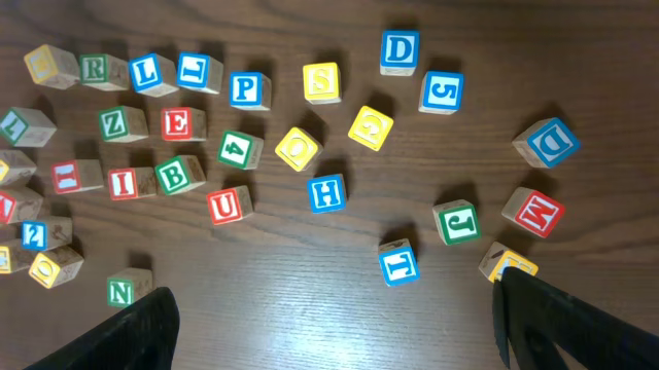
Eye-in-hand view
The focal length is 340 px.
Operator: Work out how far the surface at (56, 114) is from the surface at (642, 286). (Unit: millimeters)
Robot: Roughly 606 millimeters.
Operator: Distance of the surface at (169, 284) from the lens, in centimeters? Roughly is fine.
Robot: Looks like 36 centimeters.
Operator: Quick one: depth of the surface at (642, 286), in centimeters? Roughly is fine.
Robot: The depth is 29 centimeters.
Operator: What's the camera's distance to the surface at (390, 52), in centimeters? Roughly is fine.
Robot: It's 28 centimeters away.
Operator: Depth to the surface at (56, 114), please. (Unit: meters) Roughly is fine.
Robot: 0.37 meters, roughly.
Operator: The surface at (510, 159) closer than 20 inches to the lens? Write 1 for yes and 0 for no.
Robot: 1
